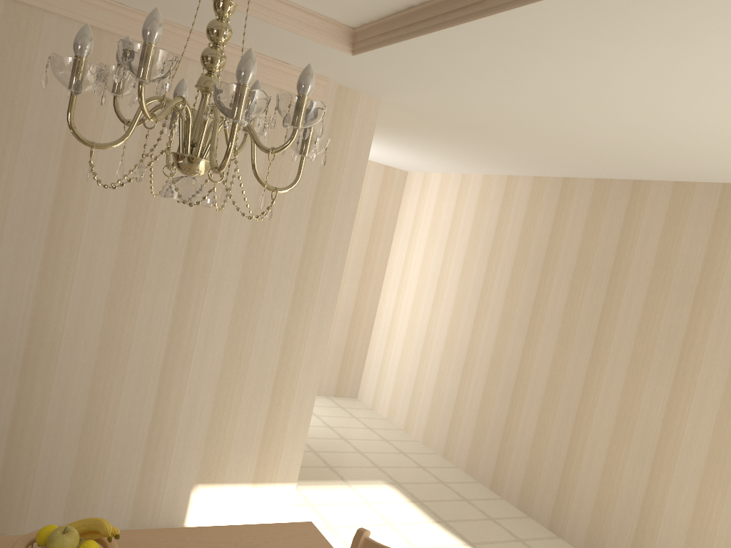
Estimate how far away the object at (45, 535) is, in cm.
150.4
